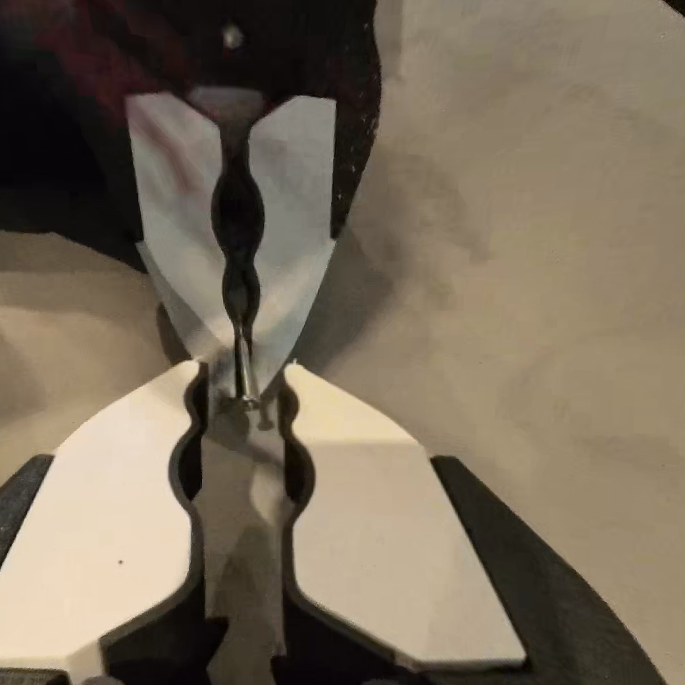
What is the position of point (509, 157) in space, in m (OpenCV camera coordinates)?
(0.077, -0.088, 0.300)

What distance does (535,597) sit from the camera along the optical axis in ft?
0.23

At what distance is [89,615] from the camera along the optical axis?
0.06 meters

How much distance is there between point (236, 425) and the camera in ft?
0.59

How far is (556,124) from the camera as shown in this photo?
32.2cm

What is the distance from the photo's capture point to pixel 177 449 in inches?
3.52

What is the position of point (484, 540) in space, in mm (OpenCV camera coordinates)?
(20, 30, 80)

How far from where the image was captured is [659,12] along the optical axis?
0.42m

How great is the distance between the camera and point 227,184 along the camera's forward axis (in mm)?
180

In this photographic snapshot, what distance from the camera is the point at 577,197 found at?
0.932 feet

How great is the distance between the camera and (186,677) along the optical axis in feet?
0.42
